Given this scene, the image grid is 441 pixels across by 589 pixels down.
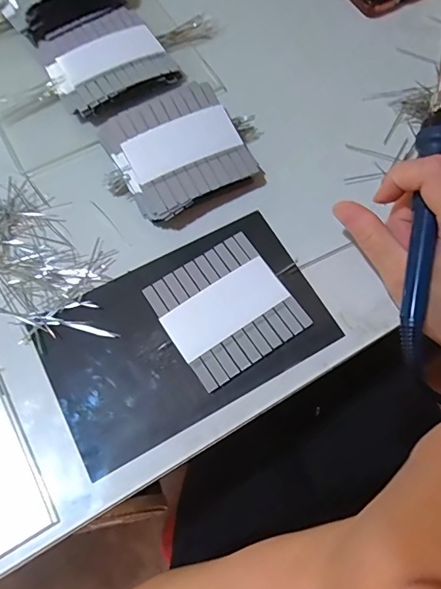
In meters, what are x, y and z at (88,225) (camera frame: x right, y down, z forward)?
(-0.092, -0.048, 0.307)

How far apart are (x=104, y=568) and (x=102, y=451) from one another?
80.2cm

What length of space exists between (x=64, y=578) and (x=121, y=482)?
82.0 cm

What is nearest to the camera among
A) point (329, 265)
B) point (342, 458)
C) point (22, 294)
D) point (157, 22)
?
point (22, 294)

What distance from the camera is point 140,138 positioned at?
11.82 inches

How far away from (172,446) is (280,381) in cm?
7.5

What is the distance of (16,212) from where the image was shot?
0.306m

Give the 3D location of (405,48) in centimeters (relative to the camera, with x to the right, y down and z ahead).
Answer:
(15.4, -20.5, 36.8)

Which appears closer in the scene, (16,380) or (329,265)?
(16,380)

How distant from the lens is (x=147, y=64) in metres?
0.340

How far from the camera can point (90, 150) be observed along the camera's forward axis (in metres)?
0.329

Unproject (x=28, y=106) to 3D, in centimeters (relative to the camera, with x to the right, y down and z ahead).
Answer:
(-14.8, -14.4, 34.0)

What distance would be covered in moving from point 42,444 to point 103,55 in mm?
285

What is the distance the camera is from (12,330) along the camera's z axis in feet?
0.900

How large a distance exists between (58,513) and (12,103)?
0.961ft

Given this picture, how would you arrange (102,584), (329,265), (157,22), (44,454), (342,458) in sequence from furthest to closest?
1. (102,584)
2. (342,458)
3. (157,22)
4. (329,265)
5. (44,454)

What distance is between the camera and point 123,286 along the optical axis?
0.288 meters

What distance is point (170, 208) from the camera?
290 mm

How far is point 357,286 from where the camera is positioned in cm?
30.3

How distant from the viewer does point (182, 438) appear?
0.258 metres

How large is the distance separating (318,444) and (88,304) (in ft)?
0.900

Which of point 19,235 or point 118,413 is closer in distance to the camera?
point 118,413

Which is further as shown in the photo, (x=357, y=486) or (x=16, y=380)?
(x=357, y=486)
